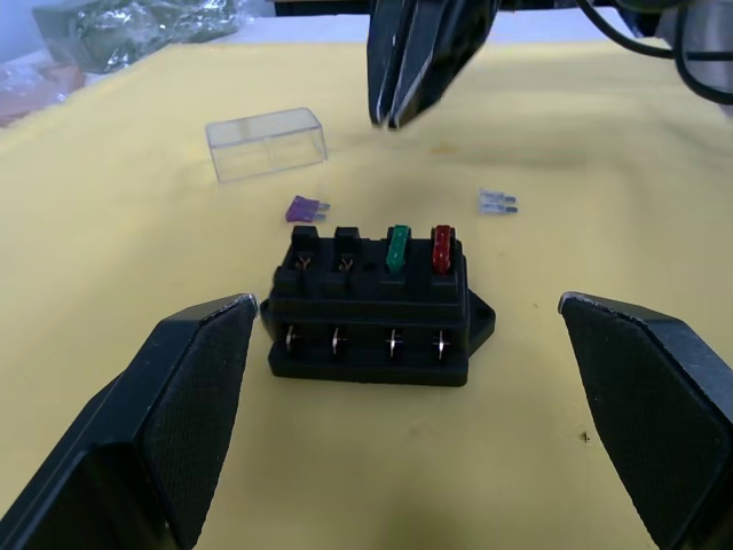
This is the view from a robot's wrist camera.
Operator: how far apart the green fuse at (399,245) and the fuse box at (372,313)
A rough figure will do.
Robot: 1 inch.
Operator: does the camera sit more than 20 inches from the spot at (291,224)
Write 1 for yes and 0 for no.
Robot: 0
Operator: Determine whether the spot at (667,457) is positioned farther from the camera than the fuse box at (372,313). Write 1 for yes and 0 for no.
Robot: 0
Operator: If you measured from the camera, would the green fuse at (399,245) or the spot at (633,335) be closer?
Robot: The spot at (633,335).
